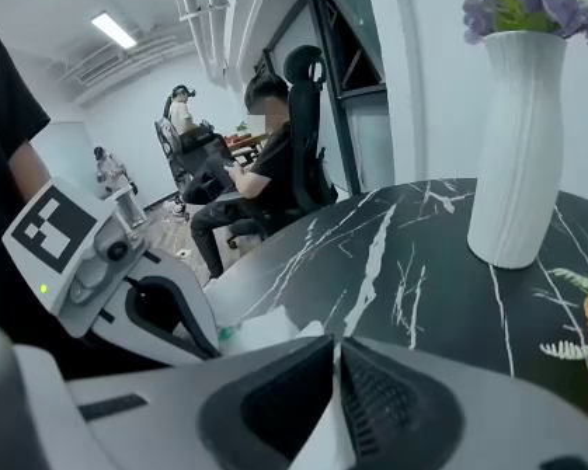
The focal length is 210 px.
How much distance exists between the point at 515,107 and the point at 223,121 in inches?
172.51

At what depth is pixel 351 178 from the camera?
1.656 meters

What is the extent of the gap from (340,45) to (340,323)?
5.563 ft

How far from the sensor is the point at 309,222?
394mm

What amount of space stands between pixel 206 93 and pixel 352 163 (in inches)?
135.46

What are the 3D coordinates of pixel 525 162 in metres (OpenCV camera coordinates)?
(0.194, -0.066, 0.108)

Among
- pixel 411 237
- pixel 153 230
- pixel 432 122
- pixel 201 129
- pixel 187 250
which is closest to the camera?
pixel 411 237

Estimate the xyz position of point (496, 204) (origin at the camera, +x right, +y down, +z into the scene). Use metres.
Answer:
(0.198, -0.032, 0.150)

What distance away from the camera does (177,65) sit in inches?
122.91

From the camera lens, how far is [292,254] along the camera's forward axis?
12.96 inches

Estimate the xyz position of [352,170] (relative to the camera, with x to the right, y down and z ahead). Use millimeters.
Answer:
(463, -529, 1624)

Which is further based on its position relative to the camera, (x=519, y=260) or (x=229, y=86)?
(x=229, y=86)

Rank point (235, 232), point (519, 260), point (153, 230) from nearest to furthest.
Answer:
point (519, 260)
point (235, 232)
point (153, 230)

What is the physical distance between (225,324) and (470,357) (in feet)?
0.866

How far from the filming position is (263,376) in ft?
0.217

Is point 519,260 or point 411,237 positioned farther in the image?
point 411,237

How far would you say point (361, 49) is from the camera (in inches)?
45.21

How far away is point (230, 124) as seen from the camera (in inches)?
147.37

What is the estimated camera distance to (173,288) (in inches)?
7.11

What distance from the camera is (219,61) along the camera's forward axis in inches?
120.98

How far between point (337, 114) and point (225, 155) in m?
1.115

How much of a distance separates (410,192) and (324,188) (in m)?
0.719

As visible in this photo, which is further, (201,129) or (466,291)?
(201,129)
